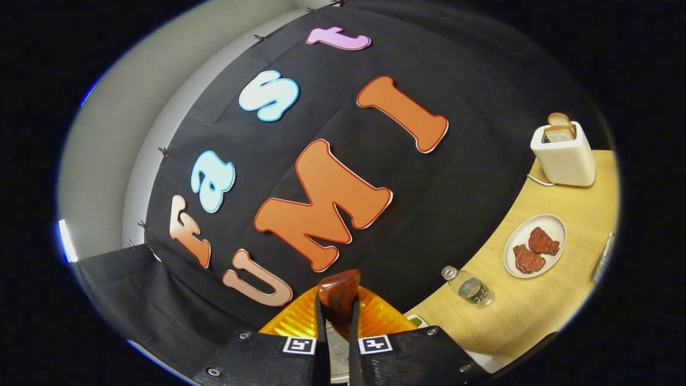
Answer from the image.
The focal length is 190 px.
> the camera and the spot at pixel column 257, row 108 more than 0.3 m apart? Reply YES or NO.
YES
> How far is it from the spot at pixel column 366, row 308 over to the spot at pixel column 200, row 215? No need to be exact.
0.76 m or so.
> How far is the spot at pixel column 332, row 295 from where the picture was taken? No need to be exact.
Looks like 0.10 m.
